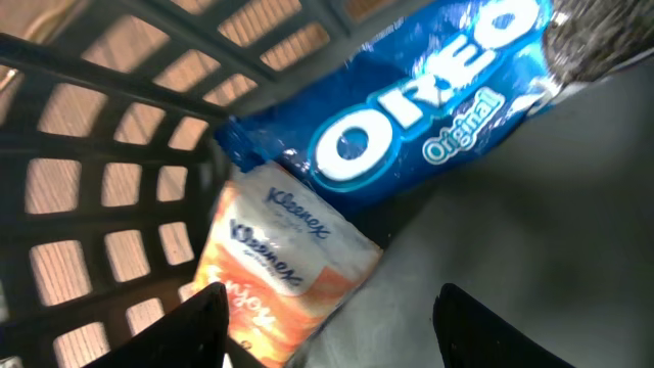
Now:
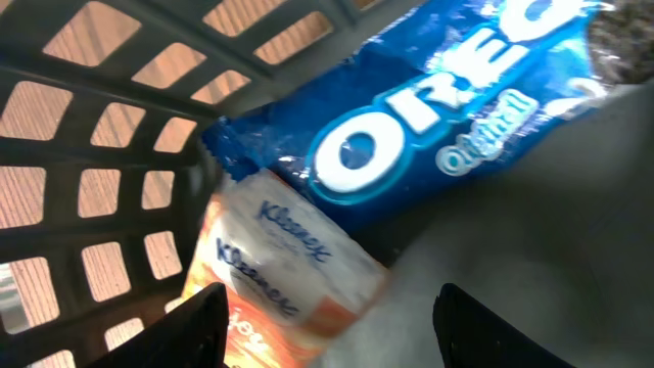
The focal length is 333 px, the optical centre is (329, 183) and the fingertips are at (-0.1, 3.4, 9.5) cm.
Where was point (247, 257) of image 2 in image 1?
[258, 234]
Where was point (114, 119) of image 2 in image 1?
[136, 118]
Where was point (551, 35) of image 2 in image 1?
[516, 41]
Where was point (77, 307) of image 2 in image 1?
[103, 285]
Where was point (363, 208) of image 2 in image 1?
[358, 194]
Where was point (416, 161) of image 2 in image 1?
[404, 151]
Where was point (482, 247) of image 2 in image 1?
[465, 231]
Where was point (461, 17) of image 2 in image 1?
[441, 27]
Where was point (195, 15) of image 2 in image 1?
[211, 27]
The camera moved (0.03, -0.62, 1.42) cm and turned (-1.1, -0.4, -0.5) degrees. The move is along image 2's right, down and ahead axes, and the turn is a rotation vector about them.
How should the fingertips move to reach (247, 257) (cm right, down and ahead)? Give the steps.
In image 1: (258, 234)
Lens distortion: small
Corrected for the turn = (258, 234) rotated by (1.1, 0.4, 0.5) degrees = (260, 227)
Parallax in y = 227 - 257 = -30 px
Pixels from centre = 227 - 183 = 44 px
Depth = (focal length * move down - pixels from centre * move ahead) / parallax = (333 * (-0.62) - 44 * 1.42) / (-30) = (-206.46 - 62.48) / (-30) = -268.94 / (-30) = 9.0 cm
Right of the camera = (x - centre x) * depth / focal length = (247 - 329) * 9.0 / 333 = -2.2 cm
Down from the camera = (y - centre y) * depth / focal length = (257 - 183) * 9.0 / 333 = 2.0 cm
Offset = (right, down, depth) - fingertips = (-2.2, 2.0, 9.0) - (-0.1, 3.4, 9.5) = (-2.1, -1.4, -0.5) cm
Between the fingers? maybe
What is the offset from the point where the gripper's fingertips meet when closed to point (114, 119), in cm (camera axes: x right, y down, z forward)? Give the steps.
In image 1: (136, 118)
Lens distortion: small
Corrected for the turn = (136, 118) rotated by (1.1, 0.4, 0.5) degrees = (139, 110)
Parallax in x = 139 - 114 = 25 px
Pixels from centre = 139 - 329 = -190 px
Depth = (focal length * move right - pixels from centre * move ahead) / parallax = (333 * 0.03 - (-190) * 1.42) / 25 = (9.99 - (-269.8)) / 25 = 279.79 / 25 = 11.2 cm
Right of the camera = (x - centre x) * depth / focal length = (114 - 329) * 11.2 / 333 = -7.2 cm
Down from the camera = (y - centre y) * depth / focal length = (119 - 183) * 11.2 / 333 = -2.2 cm
Offset = (right, down, depth) - fingertips = (-7.2, -2.2, 11.2) - (-0.1, 3.4, 9.5) = (-7.1, -5.6, 1.7) cm
Between the fingers? no
